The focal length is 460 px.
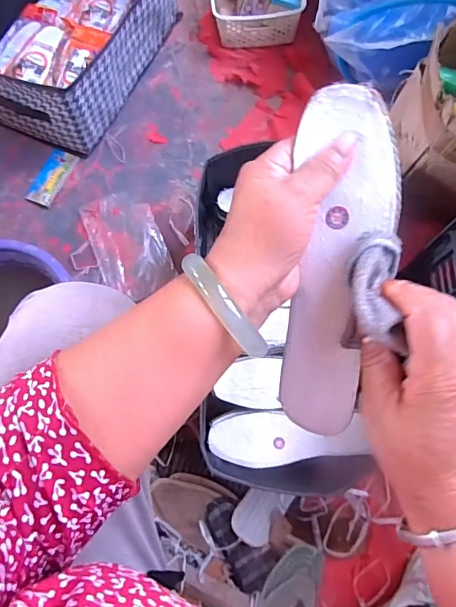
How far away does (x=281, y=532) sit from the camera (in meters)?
0.705

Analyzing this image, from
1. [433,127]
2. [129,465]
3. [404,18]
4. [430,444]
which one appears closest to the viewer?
[430,444]

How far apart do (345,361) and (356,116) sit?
0.153 metres

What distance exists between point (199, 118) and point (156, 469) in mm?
688

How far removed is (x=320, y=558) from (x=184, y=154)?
729 mm

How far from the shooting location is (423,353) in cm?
24.5

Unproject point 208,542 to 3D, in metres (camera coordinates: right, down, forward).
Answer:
(-0.030, 0.347, 0.708)

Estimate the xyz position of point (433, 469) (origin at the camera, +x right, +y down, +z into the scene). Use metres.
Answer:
(0.103, 0.082, 0.245)

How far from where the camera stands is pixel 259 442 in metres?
0.642

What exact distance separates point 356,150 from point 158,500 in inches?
24.41

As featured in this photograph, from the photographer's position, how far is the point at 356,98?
275mm

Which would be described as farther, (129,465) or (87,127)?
(87,127)

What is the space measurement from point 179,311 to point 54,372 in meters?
0.084

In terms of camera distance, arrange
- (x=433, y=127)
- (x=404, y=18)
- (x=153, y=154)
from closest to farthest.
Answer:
(x=433, y=127)
(x=404, y=18)
(x=153, y=154)

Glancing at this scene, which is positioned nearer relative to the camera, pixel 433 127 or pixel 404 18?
pixel 433 127

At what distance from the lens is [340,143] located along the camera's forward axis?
0.279 metres

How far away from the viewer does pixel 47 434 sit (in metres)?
0.256

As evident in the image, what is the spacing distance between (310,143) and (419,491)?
0.205 meters

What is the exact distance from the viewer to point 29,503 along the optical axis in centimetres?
25.6

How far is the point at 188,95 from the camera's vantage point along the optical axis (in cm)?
96.2

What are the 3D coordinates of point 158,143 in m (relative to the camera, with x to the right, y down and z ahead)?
(-0.144, -0.331, 0.921)

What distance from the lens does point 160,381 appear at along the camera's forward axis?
10.30 inches

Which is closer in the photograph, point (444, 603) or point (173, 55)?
point (444, 603)
